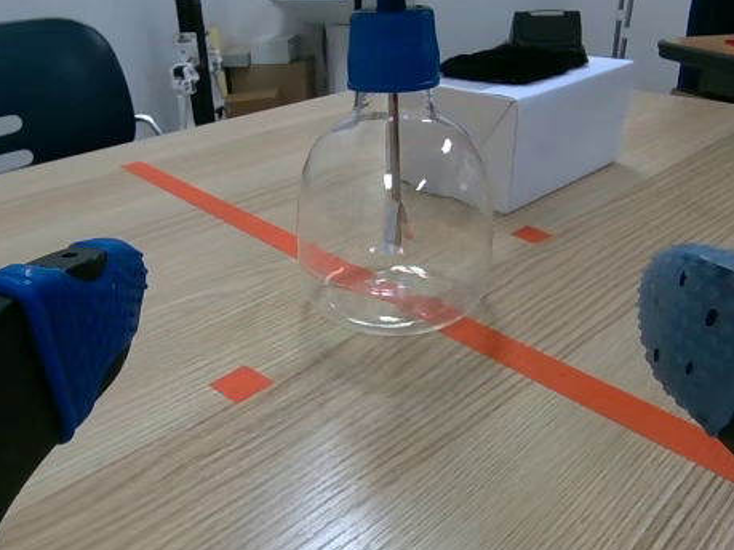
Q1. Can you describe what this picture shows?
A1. A clear rounded vessel with a coloured top and a rod inside stands on a wood-grain table marked with tape, with a box behind it and gripper fingers at both sides.

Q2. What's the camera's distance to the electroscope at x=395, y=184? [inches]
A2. 10.4

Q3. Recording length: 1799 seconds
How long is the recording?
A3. 1799 seconds

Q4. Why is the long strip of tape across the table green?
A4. It isn't green; it's orange-red.

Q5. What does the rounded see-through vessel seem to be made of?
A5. Clear glass or plastic

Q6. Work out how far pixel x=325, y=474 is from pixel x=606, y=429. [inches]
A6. 4.4

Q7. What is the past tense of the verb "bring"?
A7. Brought

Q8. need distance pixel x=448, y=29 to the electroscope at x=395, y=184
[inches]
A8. 99.3

